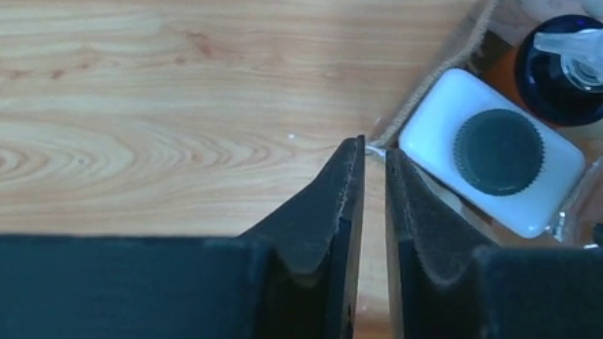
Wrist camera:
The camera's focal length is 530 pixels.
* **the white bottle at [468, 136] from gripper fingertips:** 7.4 cm.
